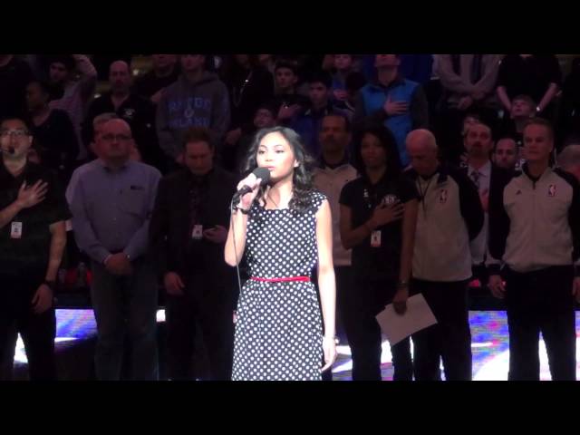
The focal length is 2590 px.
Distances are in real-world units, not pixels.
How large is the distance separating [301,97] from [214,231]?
11.3 ft

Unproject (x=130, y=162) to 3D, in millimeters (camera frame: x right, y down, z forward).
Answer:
(-922, -316, 14953)

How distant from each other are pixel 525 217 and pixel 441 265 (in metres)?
0.55

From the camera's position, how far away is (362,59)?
18.9 metres

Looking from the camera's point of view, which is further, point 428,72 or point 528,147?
point 428,72

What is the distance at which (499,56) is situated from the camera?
18531 millimetres

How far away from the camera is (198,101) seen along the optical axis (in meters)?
17.2

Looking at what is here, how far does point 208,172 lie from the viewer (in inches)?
562

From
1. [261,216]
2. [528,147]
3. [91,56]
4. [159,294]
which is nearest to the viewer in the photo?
[261,216]

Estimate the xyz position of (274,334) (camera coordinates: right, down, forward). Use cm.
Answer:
(-7, 52, 1141)

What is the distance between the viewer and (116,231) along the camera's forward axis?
1464 centimetres

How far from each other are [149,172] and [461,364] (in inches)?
89.3

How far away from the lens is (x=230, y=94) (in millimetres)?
18375

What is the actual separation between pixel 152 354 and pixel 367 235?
168cm

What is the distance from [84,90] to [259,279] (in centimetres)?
800

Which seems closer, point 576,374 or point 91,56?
point 576,374

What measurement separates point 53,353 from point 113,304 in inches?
30.6

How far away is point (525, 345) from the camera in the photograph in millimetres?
13602

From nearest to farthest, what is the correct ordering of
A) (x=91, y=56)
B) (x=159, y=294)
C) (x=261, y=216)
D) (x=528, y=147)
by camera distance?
(x=261, y=216) < (x=528, y=147) < (x=159, y=294) < (x=91, y=56)

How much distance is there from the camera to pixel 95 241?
1448cm

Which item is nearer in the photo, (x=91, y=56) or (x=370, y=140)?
(x=370, y=140)

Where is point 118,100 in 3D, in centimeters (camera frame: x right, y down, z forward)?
(-118, -81, 1781)

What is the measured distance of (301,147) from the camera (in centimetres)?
1152
